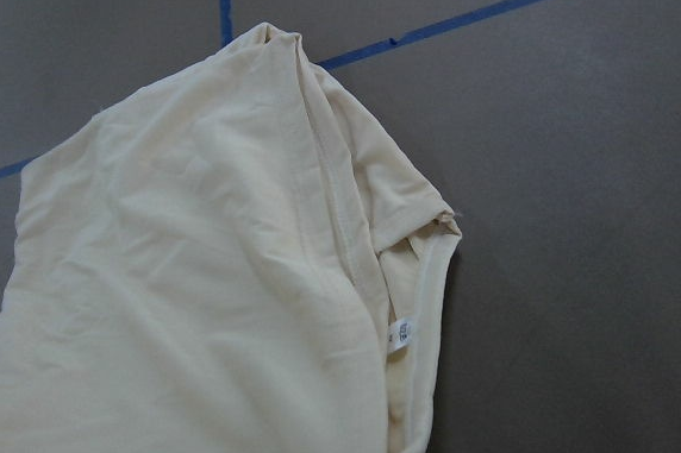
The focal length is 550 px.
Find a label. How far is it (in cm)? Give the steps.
Pixel: (400, 329)
Edge pixels: (400, 319), (400, 348)
Span in the image = 348 - 319 = 29 px
Real span: about 1.6 cm
Depth = focal length * real span / span in the image = 550 * 1.6 / 29 = 30.3 cm
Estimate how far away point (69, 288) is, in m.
0.365
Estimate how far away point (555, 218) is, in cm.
30.3
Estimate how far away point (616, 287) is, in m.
0.280
